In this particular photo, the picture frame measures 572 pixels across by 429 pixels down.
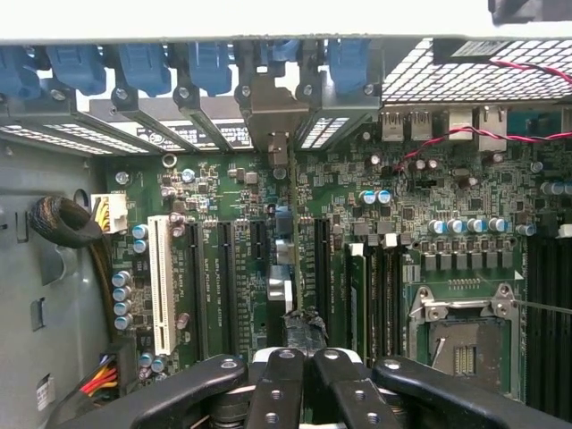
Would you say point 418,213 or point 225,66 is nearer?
point 225,66

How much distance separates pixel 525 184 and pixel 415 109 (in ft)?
0.33

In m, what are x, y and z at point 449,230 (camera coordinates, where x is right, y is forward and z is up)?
(0.107, 0.228, -0.008)

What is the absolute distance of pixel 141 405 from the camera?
0.08 meters

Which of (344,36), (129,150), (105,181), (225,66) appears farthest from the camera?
(105,181)

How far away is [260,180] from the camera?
0.743 ft

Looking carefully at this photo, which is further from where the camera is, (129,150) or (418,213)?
(418,213)

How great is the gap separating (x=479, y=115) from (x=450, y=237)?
7.8 centimetres

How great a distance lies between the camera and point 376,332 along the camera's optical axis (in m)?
0.23

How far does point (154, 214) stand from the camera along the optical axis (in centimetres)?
22.5

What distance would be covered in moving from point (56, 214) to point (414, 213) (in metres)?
0.20

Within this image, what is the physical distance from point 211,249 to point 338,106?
0.459ft

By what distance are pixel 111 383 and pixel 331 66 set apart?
0.20m

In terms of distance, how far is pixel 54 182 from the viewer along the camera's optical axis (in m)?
0.18

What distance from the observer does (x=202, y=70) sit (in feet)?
0.34

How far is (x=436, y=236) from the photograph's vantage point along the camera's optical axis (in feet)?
0.76

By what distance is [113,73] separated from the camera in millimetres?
112

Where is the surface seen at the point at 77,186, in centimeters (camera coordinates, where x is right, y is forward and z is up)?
(-12.0, 20.2, 1.9)

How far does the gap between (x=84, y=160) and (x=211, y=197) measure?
0.08 metres

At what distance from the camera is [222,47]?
0.10m

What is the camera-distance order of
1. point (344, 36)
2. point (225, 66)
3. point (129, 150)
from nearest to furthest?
point (344, 36) < point (225, 66) < point (129, 150)

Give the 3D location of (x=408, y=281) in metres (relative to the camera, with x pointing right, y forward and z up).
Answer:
(0.082, 0.233, -0.041)

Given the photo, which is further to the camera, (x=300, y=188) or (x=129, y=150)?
(x=300, y=188)
